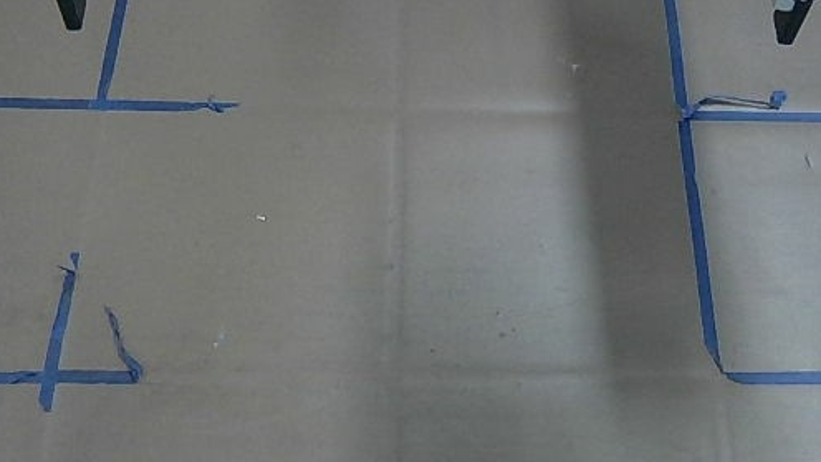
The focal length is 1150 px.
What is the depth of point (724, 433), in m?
0.842
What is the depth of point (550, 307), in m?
0.889
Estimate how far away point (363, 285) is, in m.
0.887
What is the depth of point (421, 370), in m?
0.859
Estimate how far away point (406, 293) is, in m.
0.889
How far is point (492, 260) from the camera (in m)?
0.905
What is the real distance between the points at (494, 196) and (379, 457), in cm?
23.4
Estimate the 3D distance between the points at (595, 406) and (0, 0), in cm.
61.7
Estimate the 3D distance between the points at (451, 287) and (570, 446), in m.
0.154
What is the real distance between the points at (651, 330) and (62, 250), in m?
0.461
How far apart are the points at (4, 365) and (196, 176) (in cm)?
20.5
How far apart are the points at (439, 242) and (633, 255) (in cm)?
15.4
